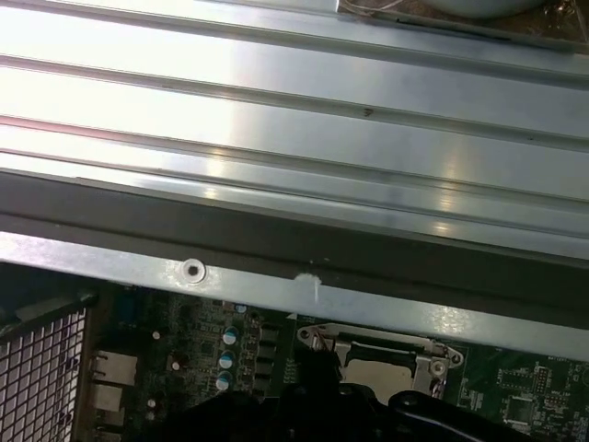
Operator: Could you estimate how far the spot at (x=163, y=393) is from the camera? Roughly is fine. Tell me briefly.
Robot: Maybe 23 centimetres.
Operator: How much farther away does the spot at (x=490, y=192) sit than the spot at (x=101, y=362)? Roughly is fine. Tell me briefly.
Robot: Something like 5 centimetres.
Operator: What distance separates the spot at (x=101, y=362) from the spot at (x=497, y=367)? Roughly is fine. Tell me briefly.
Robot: About 24 centimetres apart.
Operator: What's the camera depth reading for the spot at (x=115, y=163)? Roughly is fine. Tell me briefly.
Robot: About 24 centimetres.
